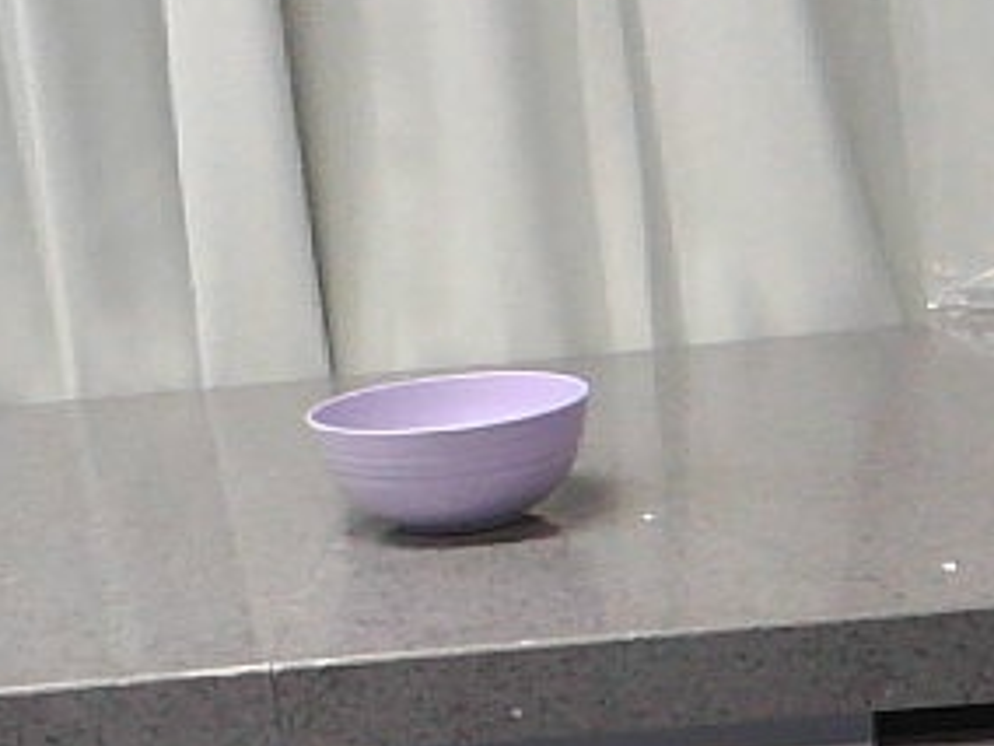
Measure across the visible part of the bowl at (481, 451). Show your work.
True span ~ 11.3 cm
Opposite edges: (323, 451), (575, 451)
Span in the image = 575 - 323 = 252 px
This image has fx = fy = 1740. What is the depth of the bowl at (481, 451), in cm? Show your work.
Distance = focal length * true span / span in the image = 1740 * 11.3 / 252 = 78.0 cm
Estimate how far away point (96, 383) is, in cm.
126.6
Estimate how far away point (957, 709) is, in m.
0.671
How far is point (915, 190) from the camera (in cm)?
125.1
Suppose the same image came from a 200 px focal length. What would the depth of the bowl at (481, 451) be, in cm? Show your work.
Distance = focal length * true span / span in the image = 200 * 11.3 / 252 = 9.0 cm
